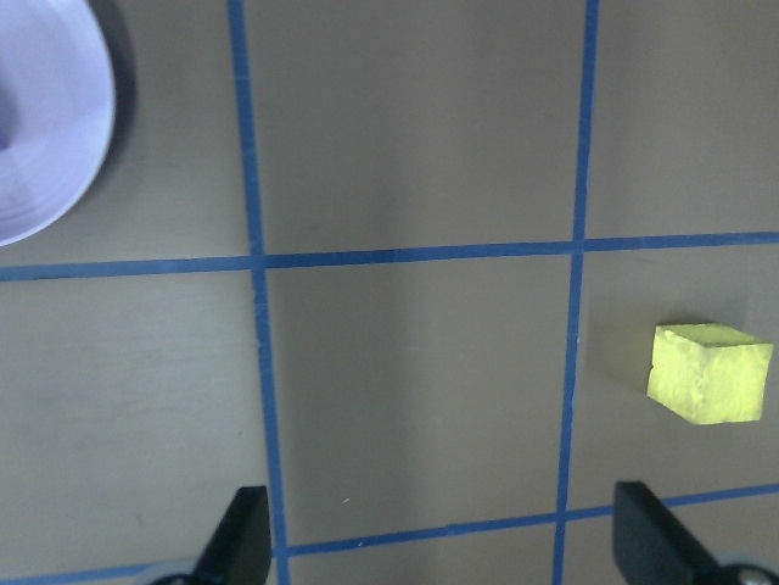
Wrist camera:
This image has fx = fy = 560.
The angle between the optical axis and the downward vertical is 17°.
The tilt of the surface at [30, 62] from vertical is 88°.
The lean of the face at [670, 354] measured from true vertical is 4°.
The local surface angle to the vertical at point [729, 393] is 88°.
